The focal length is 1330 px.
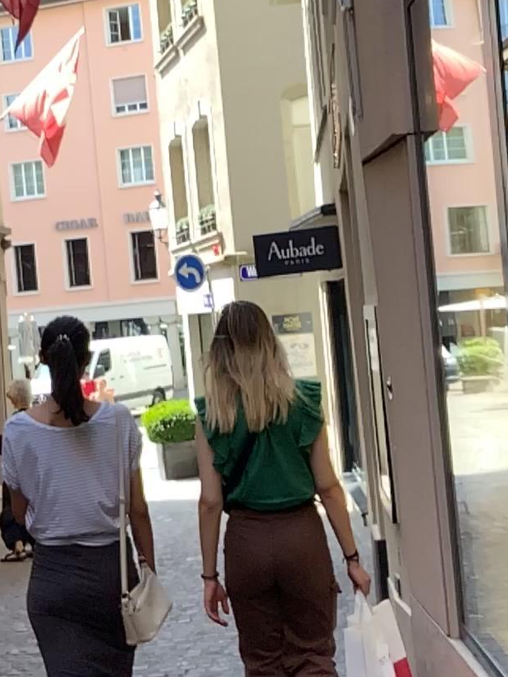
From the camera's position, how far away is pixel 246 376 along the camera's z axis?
4067mm

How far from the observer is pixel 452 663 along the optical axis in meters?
4.53

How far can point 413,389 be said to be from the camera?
15.2 ft

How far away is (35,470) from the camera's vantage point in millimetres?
3980

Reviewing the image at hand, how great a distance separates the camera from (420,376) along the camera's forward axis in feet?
15.1

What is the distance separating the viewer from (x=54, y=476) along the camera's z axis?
396 cm

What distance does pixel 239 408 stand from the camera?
4.07 meters

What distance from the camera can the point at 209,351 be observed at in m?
4.16

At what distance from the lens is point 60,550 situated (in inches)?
156
